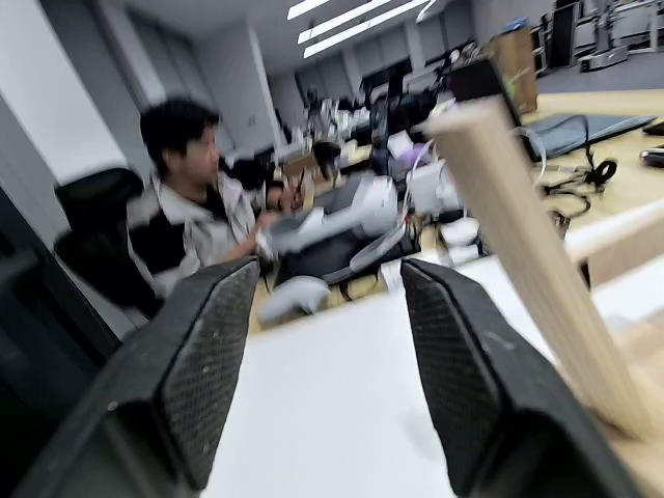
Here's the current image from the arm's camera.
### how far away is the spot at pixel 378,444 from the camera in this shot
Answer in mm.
268

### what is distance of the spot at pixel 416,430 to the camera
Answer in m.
0.264

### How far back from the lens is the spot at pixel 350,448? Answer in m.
0.274

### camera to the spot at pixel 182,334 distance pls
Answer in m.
0.059

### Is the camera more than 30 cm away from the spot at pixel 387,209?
yes

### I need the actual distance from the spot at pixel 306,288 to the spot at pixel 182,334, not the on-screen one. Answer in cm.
43.5

